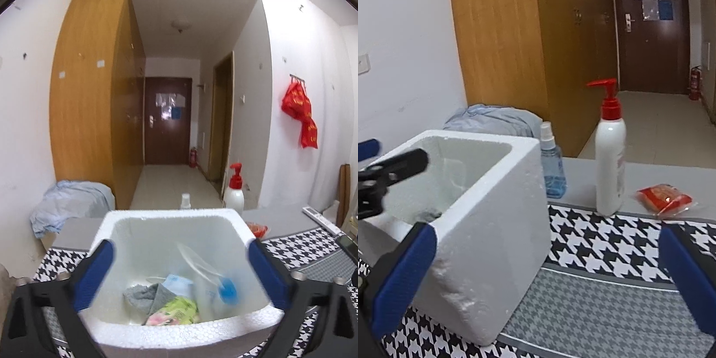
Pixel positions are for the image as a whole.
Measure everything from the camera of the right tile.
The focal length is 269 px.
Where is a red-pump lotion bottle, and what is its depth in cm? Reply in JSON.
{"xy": [610, 156], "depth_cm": 34.6}
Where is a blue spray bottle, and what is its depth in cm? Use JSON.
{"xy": [552, 167], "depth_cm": 42.7}
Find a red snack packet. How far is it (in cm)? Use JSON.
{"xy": [665, 198], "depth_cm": 36.8}
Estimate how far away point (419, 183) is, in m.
0.32
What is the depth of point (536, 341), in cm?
21.9
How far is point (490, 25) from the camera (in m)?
1.41
